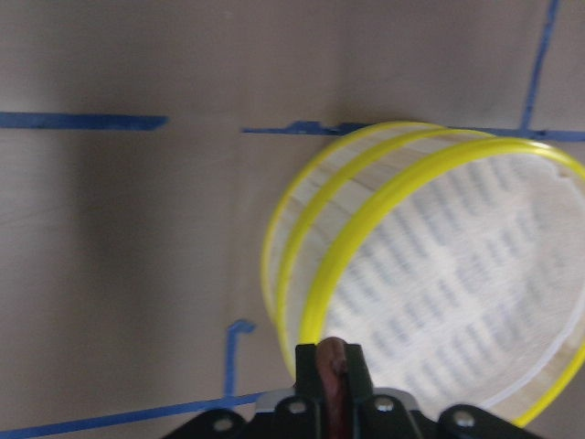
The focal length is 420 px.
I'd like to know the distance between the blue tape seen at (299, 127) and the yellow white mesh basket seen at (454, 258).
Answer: 14.3 centimetres.
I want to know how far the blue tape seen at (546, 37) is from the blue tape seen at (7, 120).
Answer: 40.8 centimetres.
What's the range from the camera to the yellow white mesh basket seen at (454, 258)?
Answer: 28.2 centimetres.
